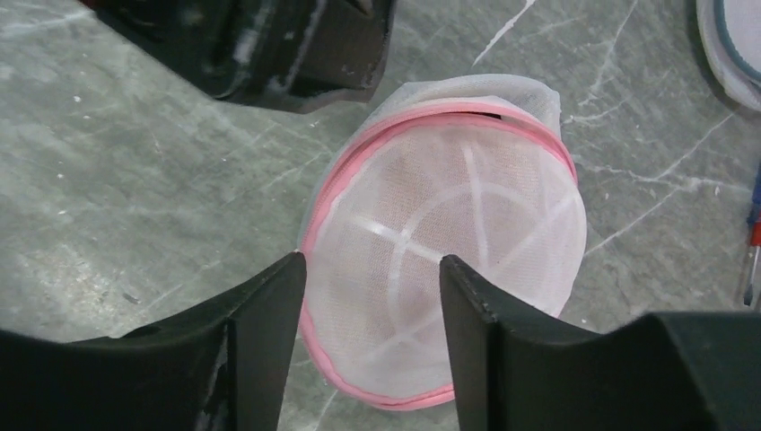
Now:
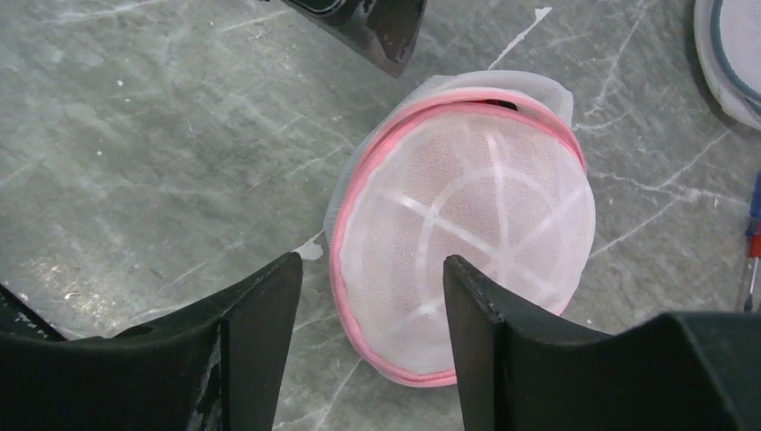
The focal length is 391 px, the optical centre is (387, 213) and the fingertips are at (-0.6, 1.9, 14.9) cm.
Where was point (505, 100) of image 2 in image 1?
[480, 110]
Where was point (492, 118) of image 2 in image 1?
[468, 128]
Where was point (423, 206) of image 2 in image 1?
[393, 231]
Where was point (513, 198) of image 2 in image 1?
[493, 215]
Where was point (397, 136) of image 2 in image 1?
[363, 157]
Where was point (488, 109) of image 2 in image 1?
[464, 120]
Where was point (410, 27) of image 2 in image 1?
[376, 50]
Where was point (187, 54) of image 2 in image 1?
[148, 63]
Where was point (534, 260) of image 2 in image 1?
[518, 279]
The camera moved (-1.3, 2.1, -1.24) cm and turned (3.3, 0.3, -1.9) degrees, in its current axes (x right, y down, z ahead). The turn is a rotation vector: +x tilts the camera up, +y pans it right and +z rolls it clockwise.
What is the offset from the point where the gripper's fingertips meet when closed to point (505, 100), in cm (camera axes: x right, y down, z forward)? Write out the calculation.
Same point in image 1: (480, 110)
Lens distortion: small
Without the rotation = (480, 110) rotated by (-3.3, -0.3, 1.9) degrees = (480, 137)
Shift in y = 137 - 100 = 37 px
Pixels from centre = 137 - 213 = -76 px
Depth = (focal length * move down - pixels from centre * move ahead) / shift = (391 * 2.1 - (-76) * (-1.24)) / 37 = (821.1 - 94.24) / 37 = 726.86 / 37 = 19.6 cm
Right of the camera = (x - centre x) * depth / focal length = (505 - 387) * 19.6 / 391 = 5.9 cm
Down from the camera = (y - centre y) * depth / focal length = (100 - 213) * 19.6 / 391 = -5.7 cm
Offset = (right, down, depth) - fingertips = (5.9, -5.7, 19.6) - (-0.6, 1.9, 14.9) = (6.5, -7.6, 4.7) cm
Between the fingers? no
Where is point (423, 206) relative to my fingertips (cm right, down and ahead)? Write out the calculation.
Same point in image 1: (393, 231)
Lens distortion: small
Without the rotation = (393, 231) rotated by (-3.3, -0.3, 1.9) degrees = (390, 254)
Shift in y = 254 - 206 = 48 px
Pixels from centre = 254 - 213 = 41 px
Depth = (focal length * move down - pixels from centre * move ahead) / shift = (391 * 2.1 - 41 * (-1.24)) / 48 = (821.1 - (-50.84)) / 48 = 871.94 / 48 = 18.2 cm
Right of the camera = (x - centre x) * depth / focal length = (423 - 387) * 18.2 / 391 = 1.7 cm
Down from the camera = (y - centre y) * depth / focal length = (206 - 213) * 18.2 / 391 = -0.3 cm
Offset = (right, down, depth) - fingertips = (1.7, -0.3, 18.2) - (-0.6, 1.9, 14.9) = (2.3, -2.2, 3.3) cm
Between the fingers? no
